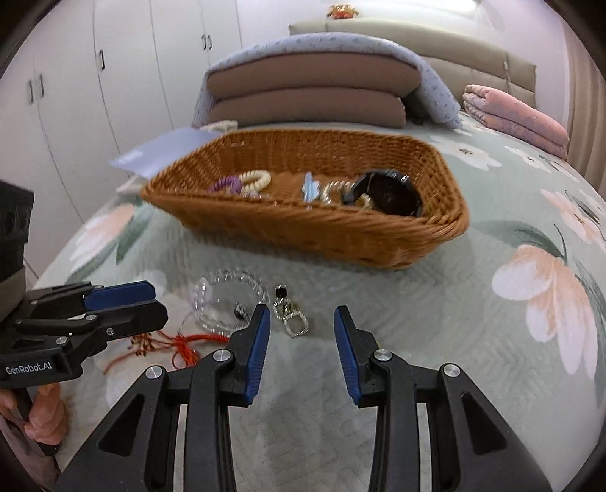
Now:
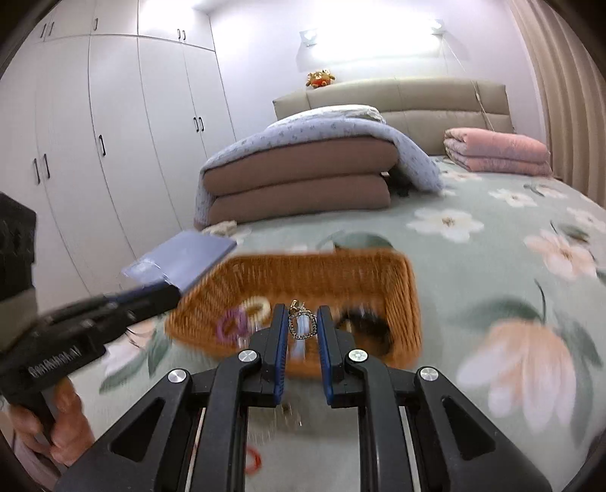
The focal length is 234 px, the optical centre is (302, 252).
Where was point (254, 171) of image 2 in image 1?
[264, 73]
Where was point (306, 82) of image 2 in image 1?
[327, 13]
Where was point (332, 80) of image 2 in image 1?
[355, 14]
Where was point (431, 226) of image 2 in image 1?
[447, 149]
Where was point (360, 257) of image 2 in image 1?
[381, 137]
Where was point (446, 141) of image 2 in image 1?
[465, 95]
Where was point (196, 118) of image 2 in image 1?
[204, 36]
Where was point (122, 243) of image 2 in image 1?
[113, 156]
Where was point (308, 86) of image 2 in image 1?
[328, 16]
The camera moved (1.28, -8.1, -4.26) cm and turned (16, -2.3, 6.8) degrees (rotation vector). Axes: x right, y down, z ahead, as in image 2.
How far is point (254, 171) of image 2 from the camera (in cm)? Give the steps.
Match in image 1: (264, 73)
Lens distortion: too large to triangulate
Depth by eye ≈ 67.1 cm
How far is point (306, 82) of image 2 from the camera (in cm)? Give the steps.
Match in image 1: (327, 13)
Lens distortion: too large to triangulate
Depth by eye ≈ 152.1 cm
